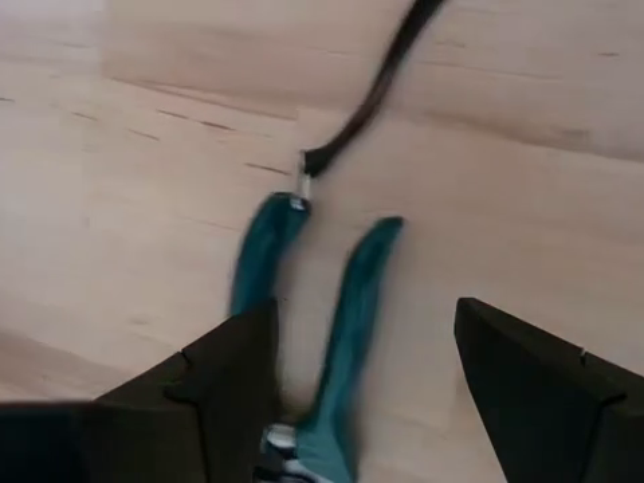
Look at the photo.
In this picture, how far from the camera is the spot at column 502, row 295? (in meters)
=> 0.125 m.
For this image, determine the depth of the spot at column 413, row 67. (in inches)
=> 4.7 in.
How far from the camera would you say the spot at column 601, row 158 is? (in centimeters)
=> 11.1 cm.
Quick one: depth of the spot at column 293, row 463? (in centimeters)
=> 14.9 cm.
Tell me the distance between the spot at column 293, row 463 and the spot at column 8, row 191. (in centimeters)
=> 15.2 cm.
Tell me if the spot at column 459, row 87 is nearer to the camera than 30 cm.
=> Yep.
